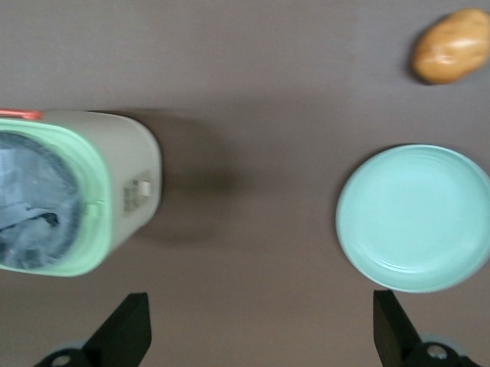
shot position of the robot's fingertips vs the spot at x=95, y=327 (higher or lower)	higher
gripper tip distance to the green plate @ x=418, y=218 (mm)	382
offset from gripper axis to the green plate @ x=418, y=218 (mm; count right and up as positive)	[177, -69]
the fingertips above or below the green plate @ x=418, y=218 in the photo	below
